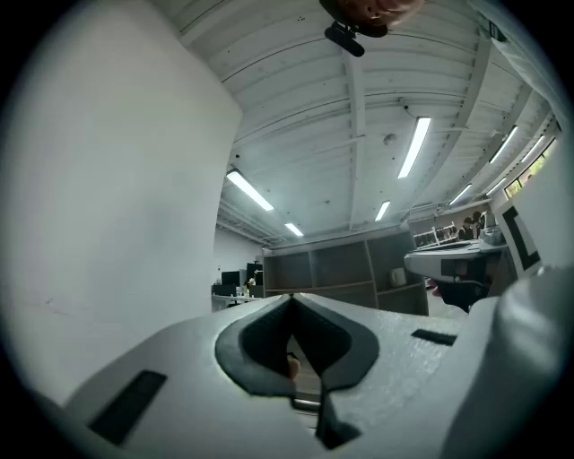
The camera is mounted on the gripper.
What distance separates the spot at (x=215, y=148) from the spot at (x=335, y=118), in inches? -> 61.6 in
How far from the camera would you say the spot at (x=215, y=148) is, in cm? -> 80.1 cm
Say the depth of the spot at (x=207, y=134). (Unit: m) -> 0.728 m
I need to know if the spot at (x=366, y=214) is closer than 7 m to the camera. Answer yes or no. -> yes
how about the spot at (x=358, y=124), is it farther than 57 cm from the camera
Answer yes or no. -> yes
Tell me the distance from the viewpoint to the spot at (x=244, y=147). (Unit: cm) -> 177.4 cm
